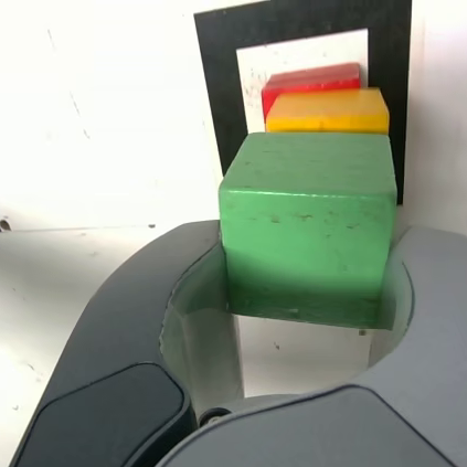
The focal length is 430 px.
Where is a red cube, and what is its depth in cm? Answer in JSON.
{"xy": [311, 81], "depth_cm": 18.2}
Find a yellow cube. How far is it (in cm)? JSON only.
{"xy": [329, 110], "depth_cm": 14.9}
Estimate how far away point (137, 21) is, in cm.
21.1
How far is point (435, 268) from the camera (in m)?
0.088
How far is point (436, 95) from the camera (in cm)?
20.2
